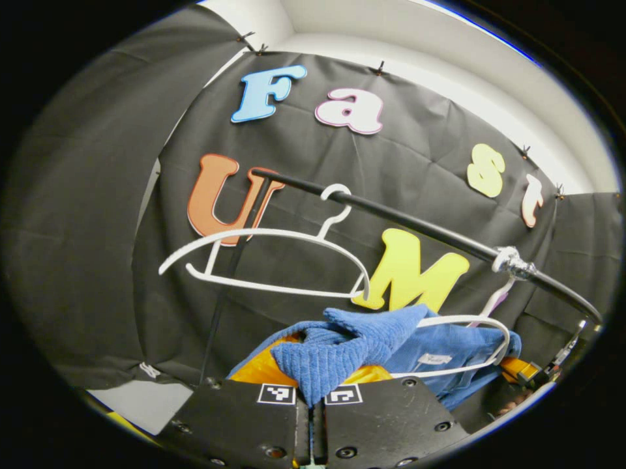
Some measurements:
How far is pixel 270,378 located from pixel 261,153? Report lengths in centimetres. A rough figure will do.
~64 cm.
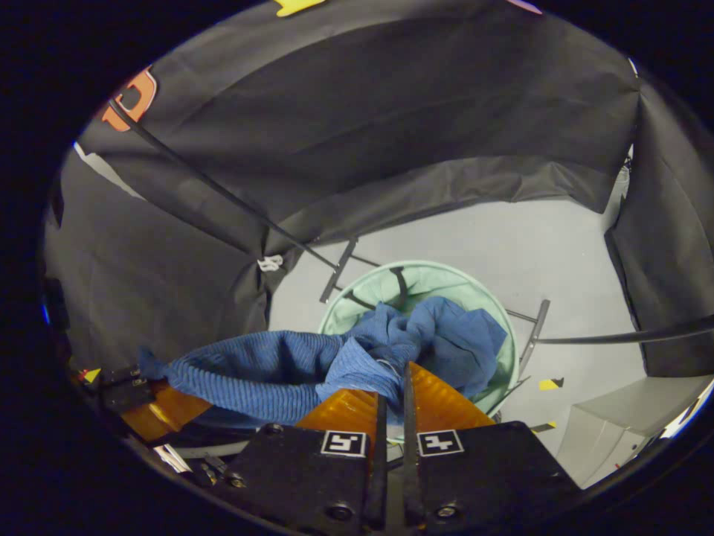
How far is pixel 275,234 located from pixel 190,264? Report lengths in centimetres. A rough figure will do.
~40 cm.
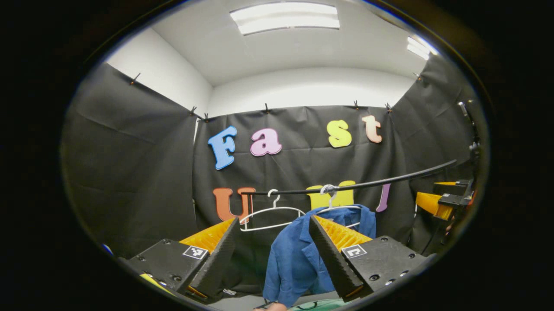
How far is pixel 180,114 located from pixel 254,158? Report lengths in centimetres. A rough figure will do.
~80 cm.
